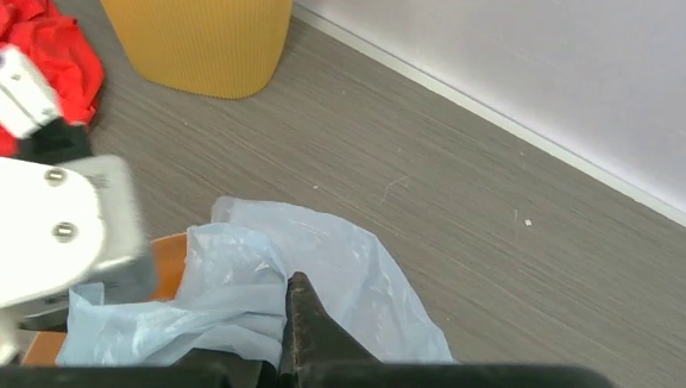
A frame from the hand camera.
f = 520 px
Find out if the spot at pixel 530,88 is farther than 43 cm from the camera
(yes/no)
Yes
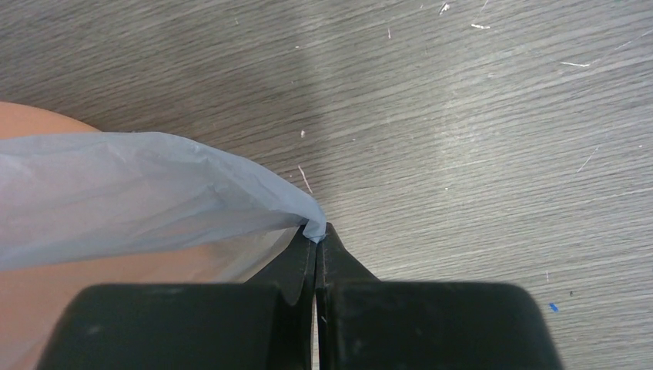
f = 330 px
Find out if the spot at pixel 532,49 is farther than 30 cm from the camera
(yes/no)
No
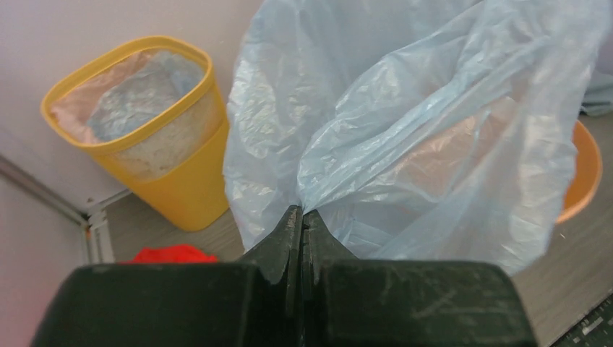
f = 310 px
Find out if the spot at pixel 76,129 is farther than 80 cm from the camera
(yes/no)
No
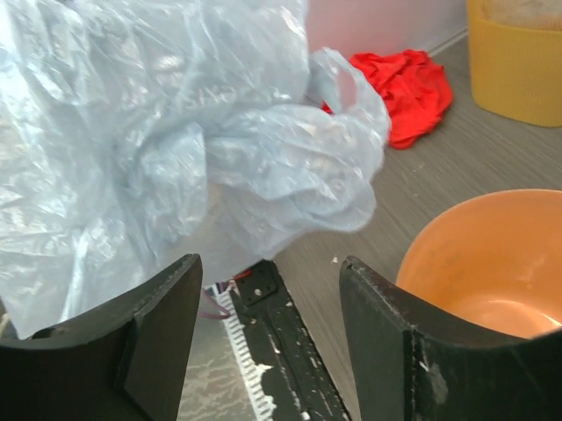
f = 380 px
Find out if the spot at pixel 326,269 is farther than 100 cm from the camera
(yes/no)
No
